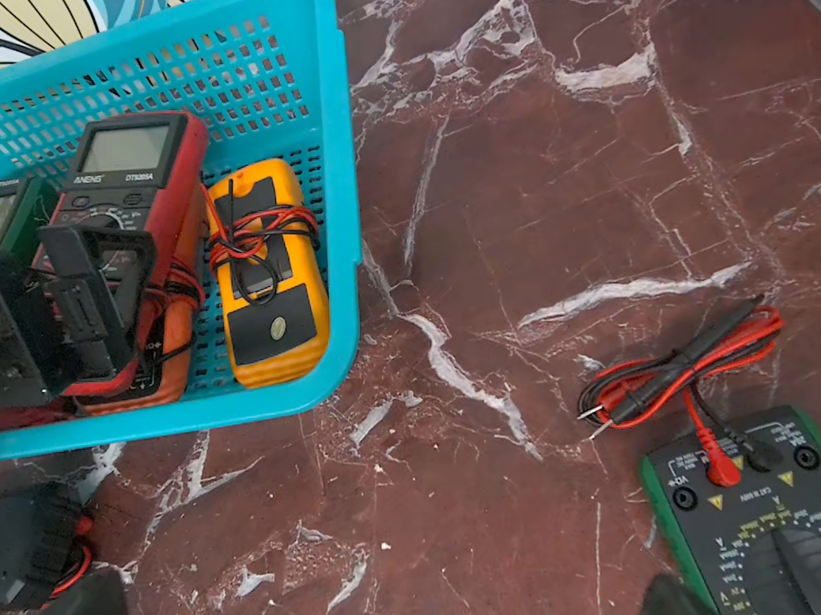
[request] Which way does the green multimeter seen at (784, 556) slide in the picture if it's pulled toward the red-and-black multimeter seen at (141, 154), left or right?
[reply] left
[request] If they were matching objects, which would take up more pixels in this wrist-camera shot, the red-and-black multimeter seen at (141, 154) or the green multimeter seen at (784, 556)?
[reply] the green multimeter
[request] Taking horizontal pixel position as a number rising toward the right, does the red-and-black multimeter seen at (141, 154) score higher than the green multimeter seen at (784, 556)?
[reply] no
[request] Would swinging the camera right bring the teal basket seen at (240, 55) closer to the middle of the image?
[reply] no
[request] Towing the red-and-black multimeter seen at (141, 154) and the green multimeter seen at (784, 556) away from the lens together, is the green multimeter seen at (784, 556) the trailing one?
[reply] yes
[request] Which is nearer to bumping into the bottom border of the picture: the red-and-black multimeter seen at (141, 154) or the green multimeter seen at (784, 556)?
[reply] the green multimeter
